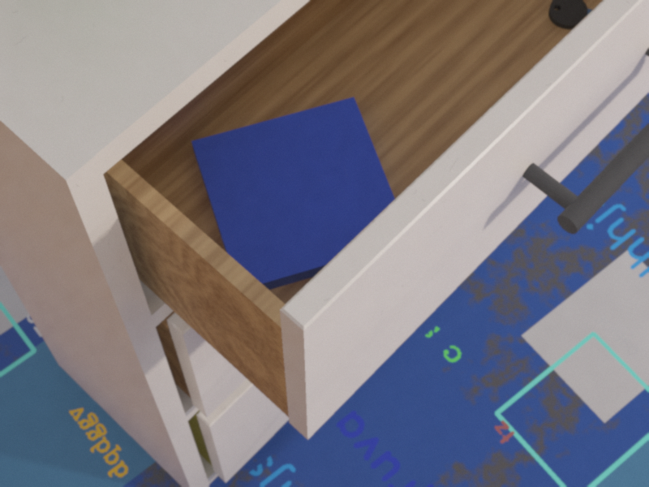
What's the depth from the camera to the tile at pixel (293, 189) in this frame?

The tile at pixel (293, 189) appears at a camera distance of 57.5 cm.

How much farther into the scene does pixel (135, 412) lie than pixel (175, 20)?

Depth-wise, pixel (135, 412) exceeds pixel (175, 20) by 29.5 cm.

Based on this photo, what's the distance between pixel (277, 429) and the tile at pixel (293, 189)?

As the crow flies, pixel (277, 429) to the tile at pixel (293, 189) is 31.7 cm.

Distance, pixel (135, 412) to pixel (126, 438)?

The Euclidean distance from pixel (135, 412) to pixel (126, 438) measures 12.6 cm.

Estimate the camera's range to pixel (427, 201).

Pixel (427, 201) has a depth from the camera of 43.2 cm.

